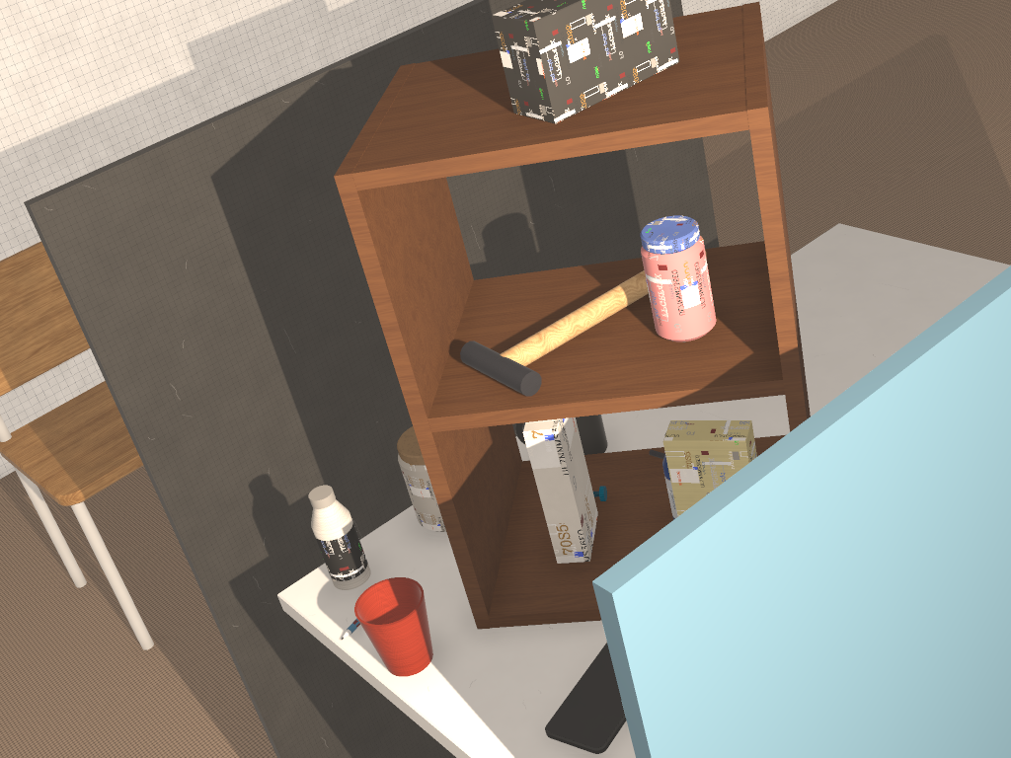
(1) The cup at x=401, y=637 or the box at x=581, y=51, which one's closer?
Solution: The box
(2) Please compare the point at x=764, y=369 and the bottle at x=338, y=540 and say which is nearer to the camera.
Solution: The point at x=764, y=369
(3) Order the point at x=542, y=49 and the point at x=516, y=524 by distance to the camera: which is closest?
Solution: The point at x=542, y=49
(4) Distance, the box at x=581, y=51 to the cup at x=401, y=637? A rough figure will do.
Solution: 0.6 m
